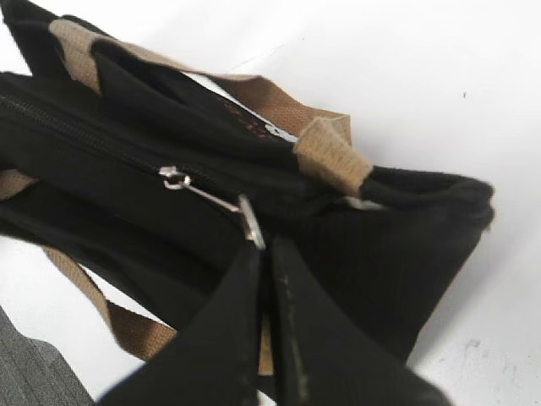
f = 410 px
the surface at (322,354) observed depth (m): 0.067
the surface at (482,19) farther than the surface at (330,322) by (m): 0.208
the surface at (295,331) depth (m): 0.075
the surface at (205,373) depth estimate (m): 0.062
